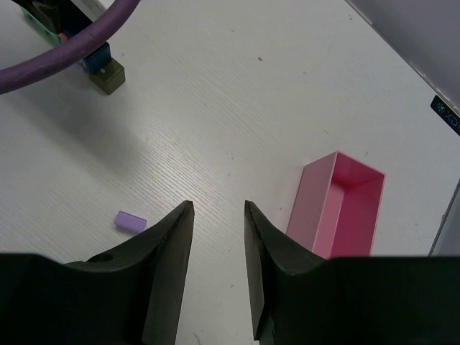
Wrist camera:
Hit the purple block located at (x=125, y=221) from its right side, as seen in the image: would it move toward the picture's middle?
no
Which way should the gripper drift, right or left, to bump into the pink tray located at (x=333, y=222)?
right
